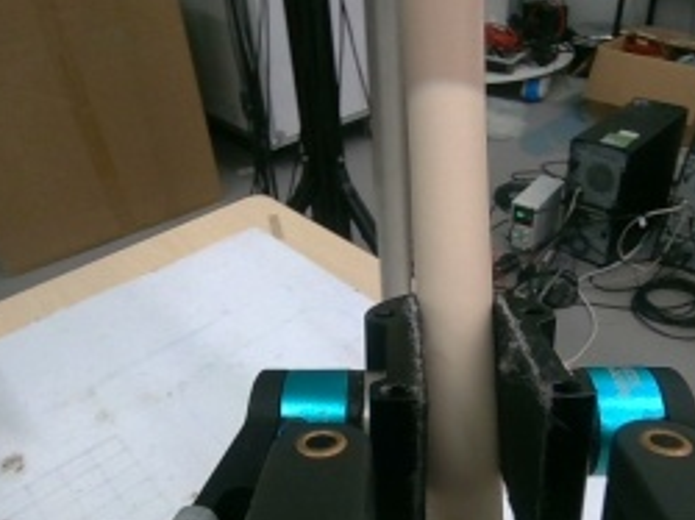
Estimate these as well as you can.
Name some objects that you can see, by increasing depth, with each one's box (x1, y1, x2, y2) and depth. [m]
black computer tower: [564, 100, 687, 264], 1.538 m
white power supply box: [509, 175, 564, 250], 1.720 m

